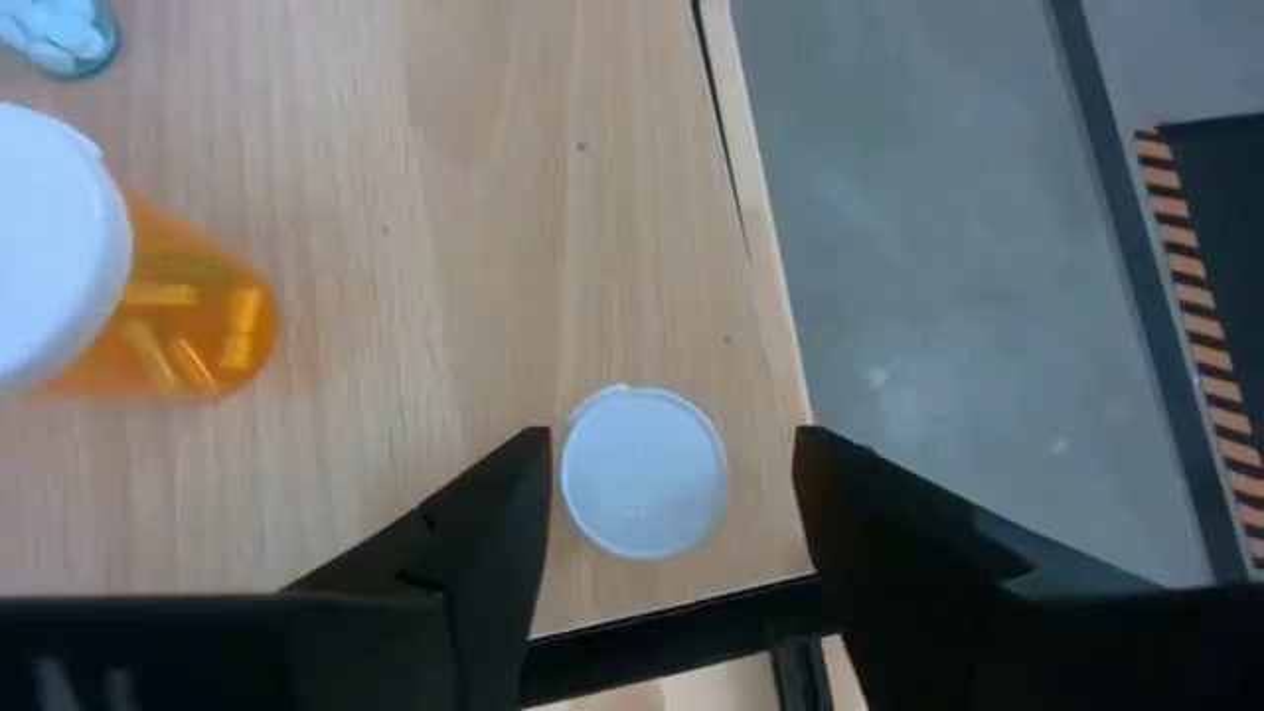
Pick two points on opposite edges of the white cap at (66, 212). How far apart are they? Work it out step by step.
True size ~ 3.7 cm
Opposite edges: (66, 125), (66, 366)
Size in pixels = 366 - 125 = 241 px
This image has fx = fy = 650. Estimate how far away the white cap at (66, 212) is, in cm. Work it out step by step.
Depth = focal length * true size / size in pixels = 650 * 3.7 / 241 = 10.0 cm
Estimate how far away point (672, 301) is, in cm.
17.2
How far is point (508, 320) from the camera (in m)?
0.17
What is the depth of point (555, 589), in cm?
15.7
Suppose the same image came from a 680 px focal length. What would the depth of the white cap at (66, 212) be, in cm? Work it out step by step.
Depth = focal length * true size / size in pixels = 680 * 3.7 / 241 = 10.4 cm
